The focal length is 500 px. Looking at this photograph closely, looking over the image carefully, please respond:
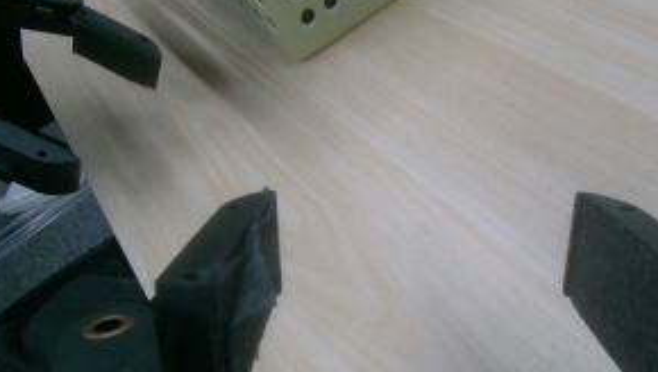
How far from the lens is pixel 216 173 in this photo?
0.773 feet

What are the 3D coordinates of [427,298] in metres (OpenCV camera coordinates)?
(0.034, 0.038, 0.164)

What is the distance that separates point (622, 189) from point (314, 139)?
0.129m

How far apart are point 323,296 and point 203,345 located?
111 mm

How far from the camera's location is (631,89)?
189 millimetres

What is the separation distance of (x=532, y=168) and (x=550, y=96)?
0.040 metres

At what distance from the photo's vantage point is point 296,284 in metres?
0.185

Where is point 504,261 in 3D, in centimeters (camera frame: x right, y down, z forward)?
(6.0, 2.6, 16.3)

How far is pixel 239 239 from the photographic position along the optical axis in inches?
3.19

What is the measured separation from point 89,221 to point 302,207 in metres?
1.164

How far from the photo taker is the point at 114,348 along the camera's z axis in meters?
0.063

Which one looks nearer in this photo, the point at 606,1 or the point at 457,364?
the point at 457,364

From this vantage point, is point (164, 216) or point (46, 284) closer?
point (164, 216)

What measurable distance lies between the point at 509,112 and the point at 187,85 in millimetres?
180

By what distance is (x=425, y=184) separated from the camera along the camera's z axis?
7.61 inches

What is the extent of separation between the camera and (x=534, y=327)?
5.78 inches

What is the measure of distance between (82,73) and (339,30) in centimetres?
17.8

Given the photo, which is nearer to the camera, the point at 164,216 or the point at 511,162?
the point at 511,162

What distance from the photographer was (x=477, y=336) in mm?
151

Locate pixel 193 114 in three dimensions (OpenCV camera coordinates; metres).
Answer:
(-0.071, -0.038, 0.270)

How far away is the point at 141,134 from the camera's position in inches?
10.77

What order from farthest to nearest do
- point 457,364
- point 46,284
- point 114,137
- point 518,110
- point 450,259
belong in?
1. point 46,284
2. point 114,137
3. point 518,110
4. point 450,259
5. point 457,364

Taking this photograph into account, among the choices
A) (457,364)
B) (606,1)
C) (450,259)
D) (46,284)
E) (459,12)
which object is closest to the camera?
(457,364)
